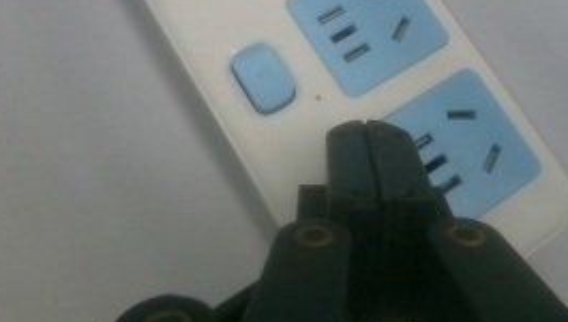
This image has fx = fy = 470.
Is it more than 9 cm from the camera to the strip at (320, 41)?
Yep
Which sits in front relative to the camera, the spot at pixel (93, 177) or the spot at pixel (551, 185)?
The spot at pixel (551, 185)
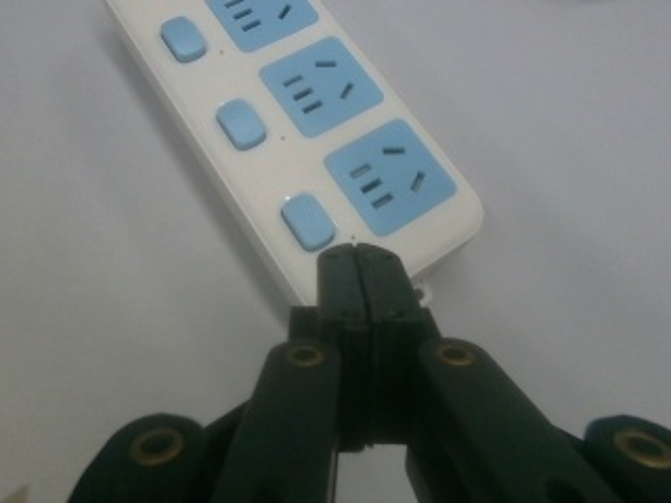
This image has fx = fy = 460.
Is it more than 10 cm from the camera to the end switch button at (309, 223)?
Yep
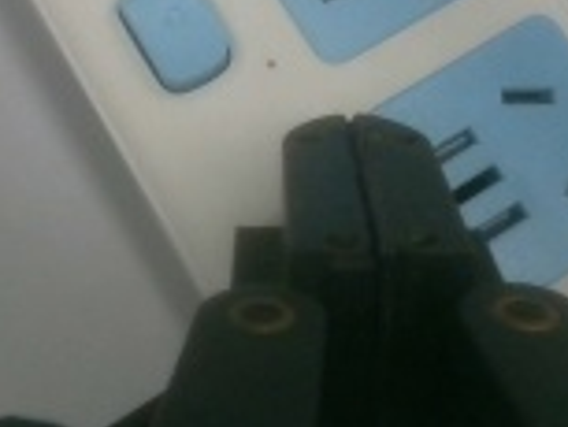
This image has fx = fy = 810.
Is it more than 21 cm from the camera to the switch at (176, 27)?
Nope
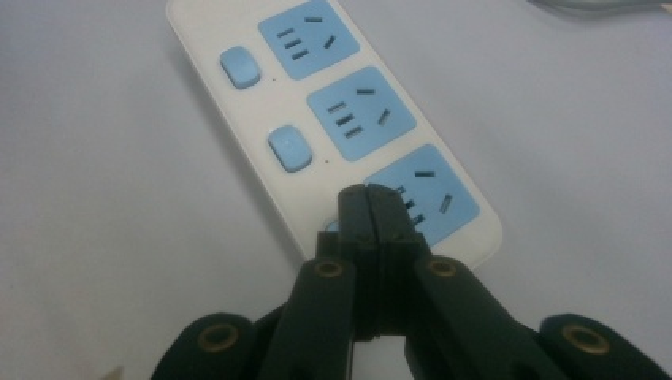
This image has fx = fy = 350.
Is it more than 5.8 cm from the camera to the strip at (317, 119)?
Yep
